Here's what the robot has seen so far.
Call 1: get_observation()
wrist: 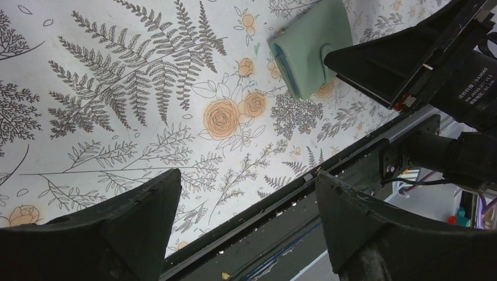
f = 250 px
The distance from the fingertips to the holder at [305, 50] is 17.8 cm.
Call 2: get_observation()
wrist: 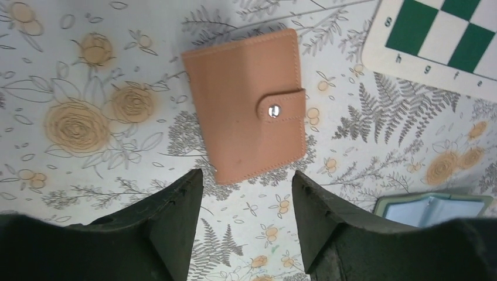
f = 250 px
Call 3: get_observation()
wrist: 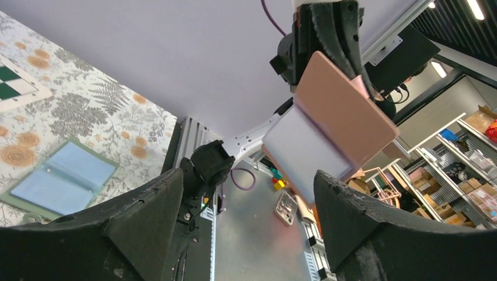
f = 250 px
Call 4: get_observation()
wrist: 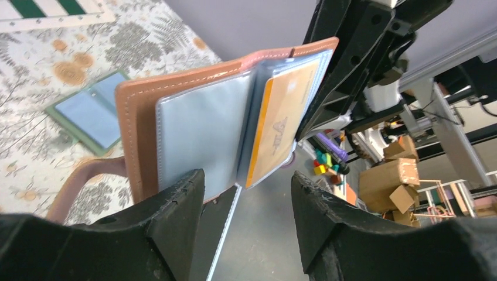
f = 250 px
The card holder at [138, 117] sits 7.3 cm from the gripper's fingertips.
